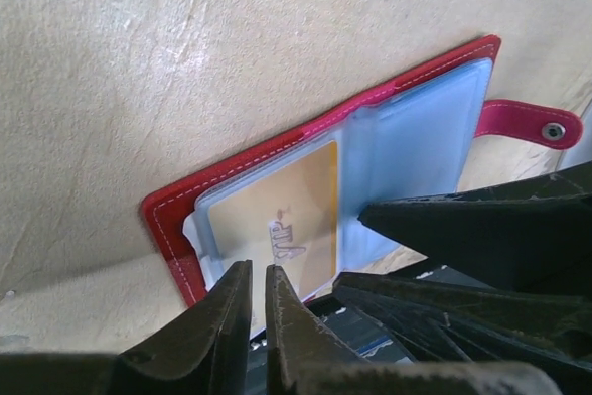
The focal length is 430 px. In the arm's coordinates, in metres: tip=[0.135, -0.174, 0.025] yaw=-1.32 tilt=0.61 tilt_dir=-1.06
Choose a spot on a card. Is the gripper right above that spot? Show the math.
Card: at (273, 221)
Spot straight below the gripper: (237, 245)
Offset right in the image ≈ 0.016 m
Offset up in the image ≈ 0.004 m
Image right, in the arm's axes = (cos(yaw), sin(yaw)) = (cos(-1.32), sin(-1.32)) = (0.248, -0.969)
Image up, in the arm's axes = (-sin(yaw), cos(yaw)) = (0.969, 0.248)
Move = offset right × image right + offset up × image up = 0.016 × (0.248, -0.969) + 0.004 × (0.969, 0.248) = (0.008, -0.015) m
Goal = tip + move = (0.135, -0.174) + (0.008, -0.015) = (0.143, -0.189) m
Length of the move = √(0.008² + (-0.015)²) = 0.017 m
Lined up (within 0.02 m)? 0.017 < 0.02, so yes
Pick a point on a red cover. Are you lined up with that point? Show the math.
Red cover: at (510, 118)
Spot straight below the gripper: (237, 245)
Offset right in the image ≈ 0.157 m
Offset up in the image ≈ 0.007 m
Image right, in the arm's axes = (cos(yaw), sin(yaw)) = (cos(-1.32), sin(-1.32)) = (0.248, -0.969)
Image up, in the arm's axes = (-sin(yaw), cos(yaw)) = (0.969, 0.248)
Move = offset right × image right + offset up × image up = 0.157 × (0.248, -0.969) + 0.007 × (0.969, 0.248) = (0.046, -0.150) m
Goal = tip + move = (0.135, -0.174) + (0.046, -0.150) = (0.181, -0.324) m
Length of the move = √(0.046² + (-0.150)²) = 0.157 m
Lined up (within 0.02 m)? 0.157 ≥ 0.02, so no
